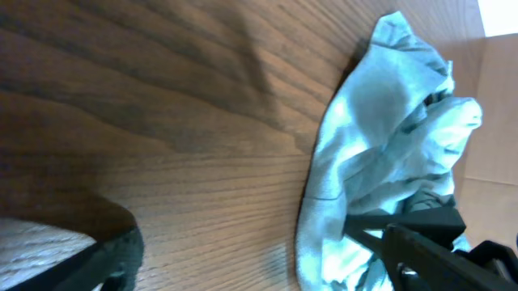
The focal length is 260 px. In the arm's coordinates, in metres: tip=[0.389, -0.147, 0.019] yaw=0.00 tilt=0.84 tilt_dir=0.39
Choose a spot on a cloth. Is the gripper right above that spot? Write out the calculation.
Cloth: pixel (387, 174)
Where the gripper would land: (204, 210)
Offset right in the image ≈ 0.137 m
Offset up in the image ≈ -0.003 m
Image right, in the arm's axes = (cos(yaw), sin(yaw)) = (cos(0.00), sin(0.00)) = (1.000, 0.000)
Image up, in the arm's axes = (-sin(yaw), cos(yaw)) = (0.000, 1.000)
Move = offset right * image right + offset up * image up = 0.137 * (1.000, 0.000) + (-0.003) * (0.000, 1.000) = (0.137, -0.003) m
New position = tip + move = (0.389, -0.147) + (0.137, -0.003) = (0.526, -0.150) m
Distance to move = sqrt(0.137^2 + (-0.003)^2) = 0.137 m
Lined up (within 0.02 m)? 0.137 >= 0.02, so no
